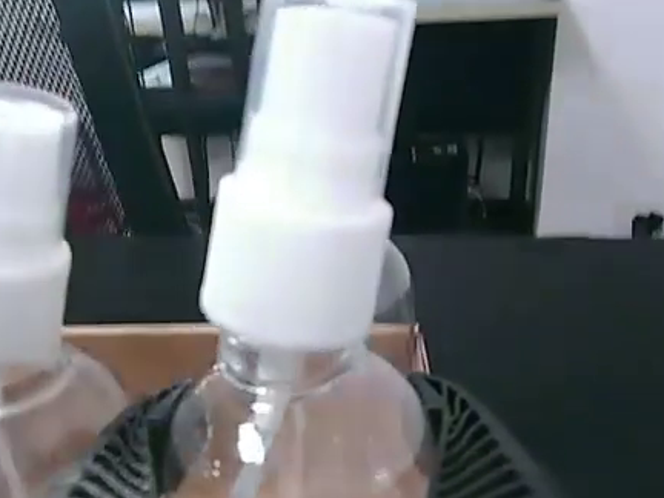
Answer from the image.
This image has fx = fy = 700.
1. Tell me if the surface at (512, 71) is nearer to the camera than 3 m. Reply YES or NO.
YES.
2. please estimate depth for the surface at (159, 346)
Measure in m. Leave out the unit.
0.24
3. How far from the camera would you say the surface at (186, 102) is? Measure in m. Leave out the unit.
1.38
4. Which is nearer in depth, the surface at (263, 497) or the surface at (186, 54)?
surface at (263, 497)
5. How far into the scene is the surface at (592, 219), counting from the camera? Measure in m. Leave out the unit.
1.87
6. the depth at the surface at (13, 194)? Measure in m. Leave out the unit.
0.11
